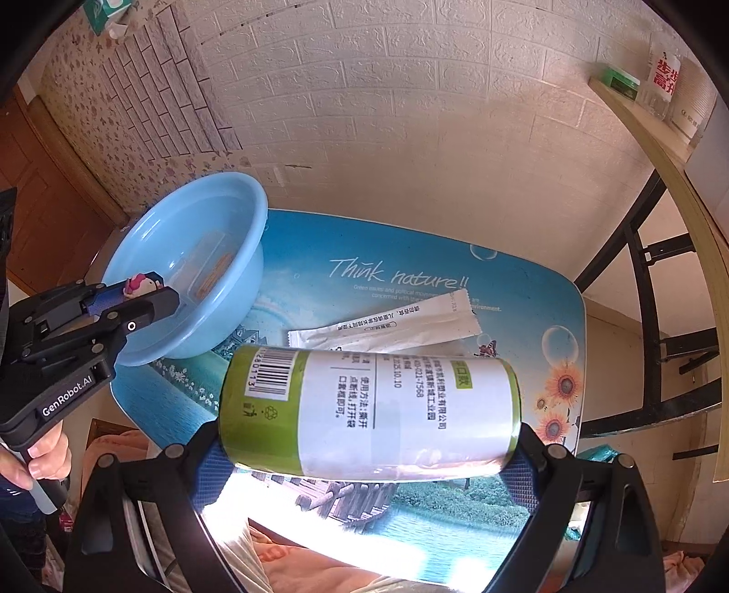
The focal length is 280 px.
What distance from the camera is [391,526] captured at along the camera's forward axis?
18.6cm

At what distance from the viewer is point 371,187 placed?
0.721 metres

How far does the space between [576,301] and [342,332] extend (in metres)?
0.273

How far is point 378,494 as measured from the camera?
0.660 feet

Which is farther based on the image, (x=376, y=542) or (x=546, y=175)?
(x=546, y=175)

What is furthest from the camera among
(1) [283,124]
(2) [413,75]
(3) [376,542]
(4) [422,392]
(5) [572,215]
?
(1) [283,124]

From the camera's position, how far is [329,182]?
0.753 metres

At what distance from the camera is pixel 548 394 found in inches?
8.71

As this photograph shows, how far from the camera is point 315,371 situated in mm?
83

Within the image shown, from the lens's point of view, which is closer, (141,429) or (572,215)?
(141,429)

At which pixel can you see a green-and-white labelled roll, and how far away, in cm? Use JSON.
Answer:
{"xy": [369, 410], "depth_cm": 7.6}

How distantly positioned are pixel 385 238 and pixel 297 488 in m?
0.285

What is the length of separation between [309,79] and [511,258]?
0.570m

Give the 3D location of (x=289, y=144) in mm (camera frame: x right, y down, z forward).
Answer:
(-211, -469, 656)

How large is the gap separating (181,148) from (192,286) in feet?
2.889

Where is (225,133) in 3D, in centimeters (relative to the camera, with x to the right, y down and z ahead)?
(-43.2, -55.9, 65.6)

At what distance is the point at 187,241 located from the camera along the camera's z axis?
13.26 inches

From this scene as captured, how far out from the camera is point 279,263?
0.326 metres
